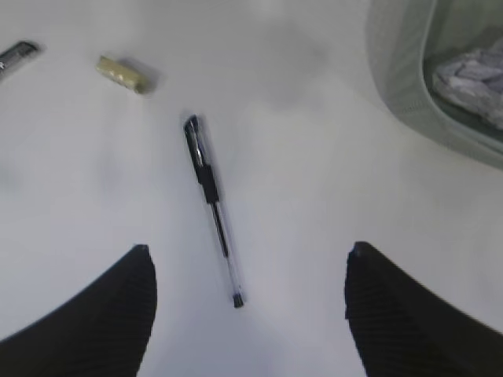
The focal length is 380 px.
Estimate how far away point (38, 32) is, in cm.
30.8
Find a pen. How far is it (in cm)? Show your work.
Location: (203, 169)
Endpoints: (189, 118), (241, 307)
Span in the image = sqrt((241 - 189)^2 + (307 - 118)^2) = 196 px
True span ≈ 15.7 cm
Depth = focal length * true span / span in the image = 380 * 15.7 / 196 = 30.4 cm
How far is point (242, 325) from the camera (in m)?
0.316
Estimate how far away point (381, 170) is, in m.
0.316
